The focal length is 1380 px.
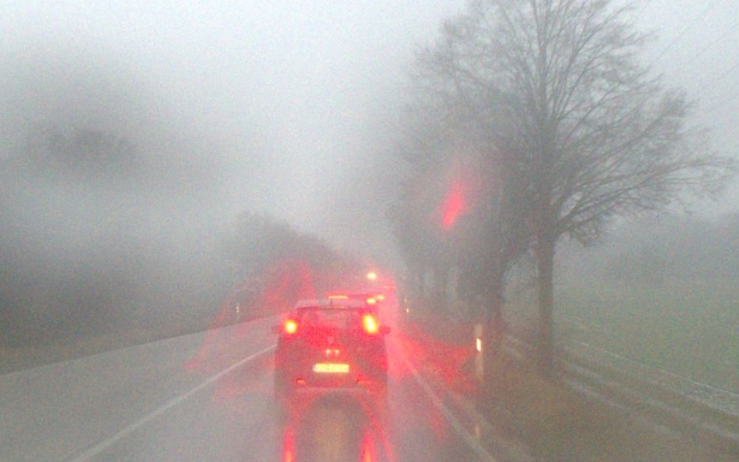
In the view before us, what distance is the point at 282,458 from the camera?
18.8 meters

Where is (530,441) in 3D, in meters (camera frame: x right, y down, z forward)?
(1.78, 2.23, 15.28)

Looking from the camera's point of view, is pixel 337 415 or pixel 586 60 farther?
pixel 586 60

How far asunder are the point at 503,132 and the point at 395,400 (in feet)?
79.1

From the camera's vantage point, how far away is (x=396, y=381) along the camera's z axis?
18.9 m

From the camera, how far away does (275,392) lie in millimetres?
18869

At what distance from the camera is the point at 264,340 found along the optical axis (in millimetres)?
18991

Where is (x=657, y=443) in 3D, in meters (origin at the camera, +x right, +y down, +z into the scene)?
(2.94, 2.07, 14.12)

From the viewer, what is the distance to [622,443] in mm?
13181

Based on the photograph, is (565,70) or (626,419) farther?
(565,70)

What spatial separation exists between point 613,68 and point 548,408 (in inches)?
918

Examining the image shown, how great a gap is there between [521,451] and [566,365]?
2820 cm

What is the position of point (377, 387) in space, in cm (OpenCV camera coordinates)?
(11, 207, 1901)

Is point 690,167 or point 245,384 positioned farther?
point 690,167

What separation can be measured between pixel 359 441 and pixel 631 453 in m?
6.44

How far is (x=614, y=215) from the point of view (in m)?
39.9

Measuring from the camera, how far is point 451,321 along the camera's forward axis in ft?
78.2

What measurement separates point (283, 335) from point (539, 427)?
4.34 meters

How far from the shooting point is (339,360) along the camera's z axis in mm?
19001

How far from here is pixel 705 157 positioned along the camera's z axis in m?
41.7

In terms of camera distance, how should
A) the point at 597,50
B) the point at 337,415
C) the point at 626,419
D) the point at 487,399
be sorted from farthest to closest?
1. the point at 597,50
2. the point at 487,399
3. the point at 337,415
4. the point at 626,419

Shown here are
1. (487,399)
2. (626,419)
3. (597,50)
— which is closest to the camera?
(626,419)

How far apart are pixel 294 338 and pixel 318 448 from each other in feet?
4.88
